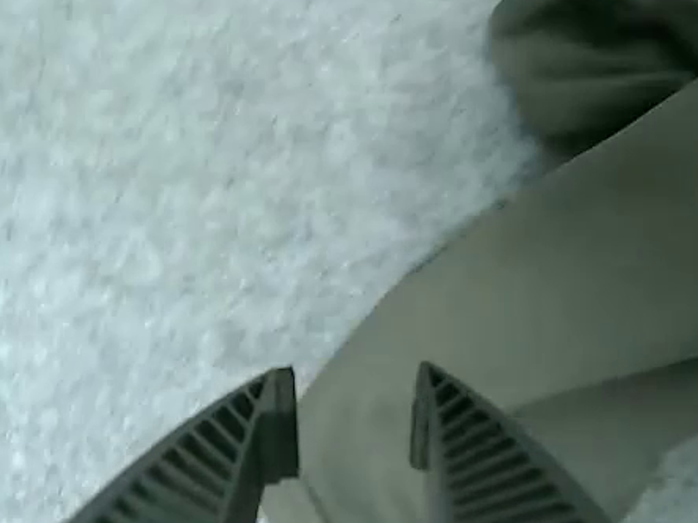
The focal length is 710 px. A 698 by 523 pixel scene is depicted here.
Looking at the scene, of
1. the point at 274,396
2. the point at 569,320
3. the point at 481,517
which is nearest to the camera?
the point at 481,517

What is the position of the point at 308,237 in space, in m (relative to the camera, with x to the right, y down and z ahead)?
(-0.016, -0.009, 0.270)

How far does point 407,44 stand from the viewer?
0.268 meters

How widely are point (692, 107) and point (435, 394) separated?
0.500 ft

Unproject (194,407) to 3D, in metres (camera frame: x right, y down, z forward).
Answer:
(-0.059, 0.056, 0.272)

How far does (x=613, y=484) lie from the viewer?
0.810 ft

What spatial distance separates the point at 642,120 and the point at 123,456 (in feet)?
0.728

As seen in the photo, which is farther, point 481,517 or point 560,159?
point 560,159

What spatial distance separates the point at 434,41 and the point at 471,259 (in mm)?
83

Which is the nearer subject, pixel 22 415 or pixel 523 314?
pixel 523 314

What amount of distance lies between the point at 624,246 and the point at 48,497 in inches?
9.17

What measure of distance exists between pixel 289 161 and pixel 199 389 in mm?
94

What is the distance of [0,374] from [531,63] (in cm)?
23.4

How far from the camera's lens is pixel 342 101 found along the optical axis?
27.0 cm

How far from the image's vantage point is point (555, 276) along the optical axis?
24.0 centimetres

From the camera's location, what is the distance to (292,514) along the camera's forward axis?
10.48 inches

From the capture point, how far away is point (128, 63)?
0.917ft

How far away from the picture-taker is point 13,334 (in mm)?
281

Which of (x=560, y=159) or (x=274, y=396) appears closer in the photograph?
(x=274, y=396)

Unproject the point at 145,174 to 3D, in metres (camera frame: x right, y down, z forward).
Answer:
(-0.080, -0.034, 0.277)

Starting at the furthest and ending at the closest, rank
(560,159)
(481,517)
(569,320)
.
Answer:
(560,159) → (569,320) → (481,517)

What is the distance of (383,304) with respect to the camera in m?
0.264

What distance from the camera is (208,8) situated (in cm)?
27.7
